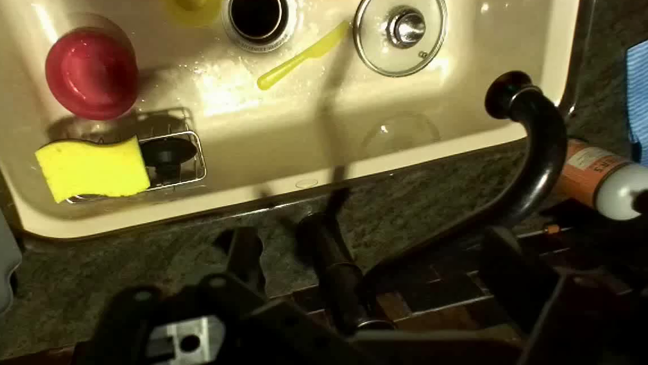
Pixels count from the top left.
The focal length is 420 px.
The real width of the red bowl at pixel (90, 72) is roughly 13.0 centimetres.
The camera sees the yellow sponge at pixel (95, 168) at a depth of 51.3 centimetres.
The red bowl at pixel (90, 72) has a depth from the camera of 58.1 centimetres.
